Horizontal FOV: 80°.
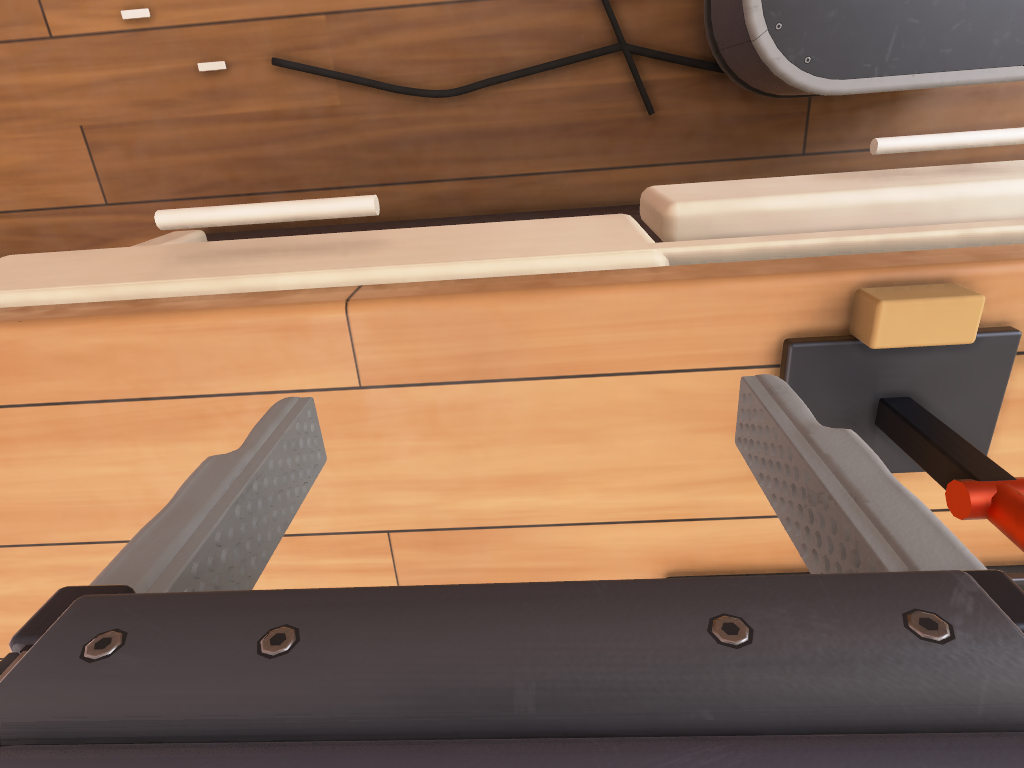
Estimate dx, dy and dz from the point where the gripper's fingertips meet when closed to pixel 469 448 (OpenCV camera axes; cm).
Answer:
(-3.3, 3.6, 26.9)

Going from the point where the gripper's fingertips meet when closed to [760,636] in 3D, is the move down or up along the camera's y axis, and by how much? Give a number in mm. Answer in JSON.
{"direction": "down", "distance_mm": 18}

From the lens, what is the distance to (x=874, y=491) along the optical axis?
10.7 cm

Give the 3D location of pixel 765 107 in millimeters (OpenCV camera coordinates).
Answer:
(408, -444, 986)

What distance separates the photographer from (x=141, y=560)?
0.10 meters

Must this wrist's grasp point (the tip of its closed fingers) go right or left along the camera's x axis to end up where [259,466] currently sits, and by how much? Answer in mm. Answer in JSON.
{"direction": "left", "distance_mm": 57}

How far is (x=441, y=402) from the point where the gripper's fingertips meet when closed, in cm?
26.0

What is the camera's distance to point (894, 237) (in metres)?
0.41

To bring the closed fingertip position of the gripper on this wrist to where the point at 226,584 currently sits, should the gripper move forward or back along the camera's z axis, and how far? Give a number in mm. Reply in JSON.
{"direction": "back", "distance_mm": 48}

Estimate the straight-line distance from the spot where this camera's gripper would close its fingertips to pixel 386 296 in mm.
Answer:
257

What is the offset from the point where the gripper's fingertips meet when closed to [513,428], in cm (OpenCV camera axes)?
(-0.2, 2.1, 26.1)

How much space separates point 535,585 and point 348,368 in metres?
0.35

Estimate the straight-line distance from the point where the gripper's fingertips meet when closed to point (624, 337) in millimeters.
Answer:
244

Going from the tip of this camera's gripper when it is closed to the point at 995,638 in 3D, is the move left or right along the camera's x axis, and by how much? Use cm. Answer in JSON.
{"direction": "right", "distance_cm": 4.7}

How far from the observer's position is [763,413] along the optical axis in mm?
140

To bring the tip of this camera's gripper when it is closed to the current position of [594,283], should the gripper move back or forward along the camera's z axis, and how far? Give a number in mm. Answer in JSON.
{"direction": "forward", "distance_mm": 226}

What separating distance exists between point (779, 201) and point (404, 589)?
24.23 inches

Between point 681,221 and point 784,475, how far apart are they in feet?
1.68

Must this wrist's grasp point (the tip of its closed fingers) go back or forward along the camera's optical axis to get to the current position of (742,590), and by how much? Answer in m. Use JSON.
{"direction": "back", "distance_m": 0.092}

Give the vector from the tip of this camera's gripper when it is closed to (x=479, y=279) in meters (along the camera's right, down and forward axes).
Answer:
(-0.026, -0.081, 0.256)
